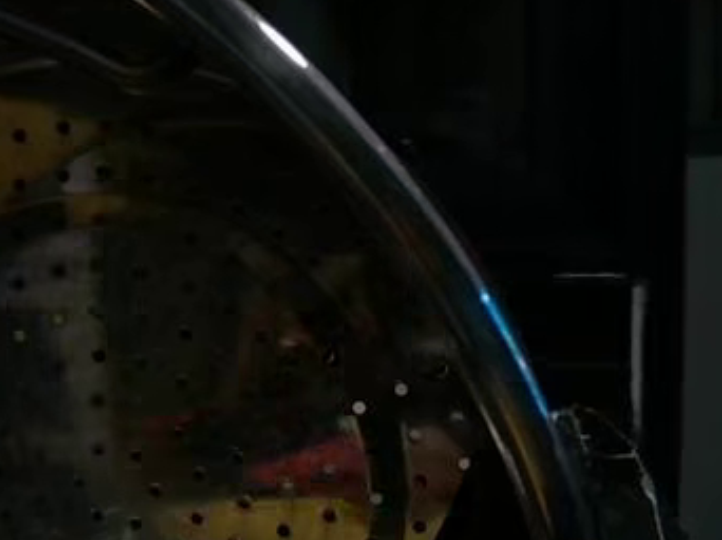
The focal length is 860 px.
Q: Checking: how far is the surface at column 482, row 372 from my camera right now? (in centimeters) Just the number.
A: 6.6
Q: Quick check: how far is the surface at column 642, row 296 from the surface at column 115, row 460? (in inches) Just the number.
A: 28.5
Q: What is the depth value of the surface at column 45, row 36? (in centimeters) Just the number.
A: 10.9
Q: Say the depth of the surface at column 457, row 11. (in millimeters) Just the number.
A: 875
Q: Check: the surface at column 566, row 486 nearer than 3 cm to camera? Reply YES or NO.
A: NO
